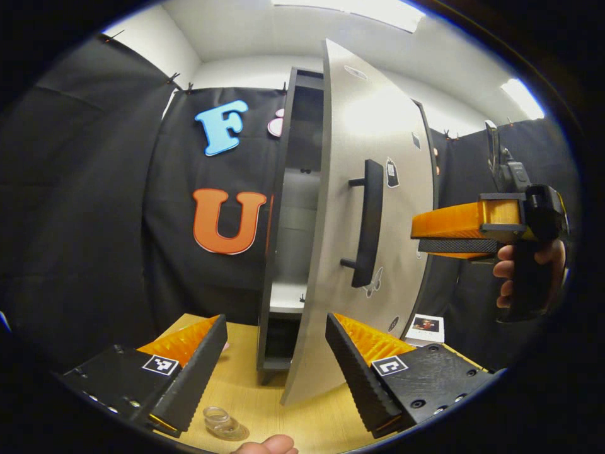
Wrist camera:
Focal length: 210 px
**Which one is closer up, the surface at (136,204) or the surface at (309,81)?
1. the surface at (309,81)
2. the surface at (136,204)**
1. the surface at (309,81)

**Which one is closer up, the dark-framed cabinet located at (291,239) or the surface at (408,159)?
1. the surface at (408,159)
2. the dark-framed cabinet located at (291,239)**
1. the surface at (408,159)

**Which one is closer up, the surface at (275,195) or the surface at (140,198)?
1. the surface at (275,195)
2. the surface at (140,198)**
1. the surface at (275,195)

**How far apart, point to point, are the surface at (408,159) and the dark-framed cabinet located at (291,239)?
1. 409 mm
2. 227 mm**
1. 409 mm

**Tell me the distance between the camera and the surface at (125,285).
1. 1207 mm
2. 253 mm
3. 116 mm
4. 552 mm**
4. 552 mm

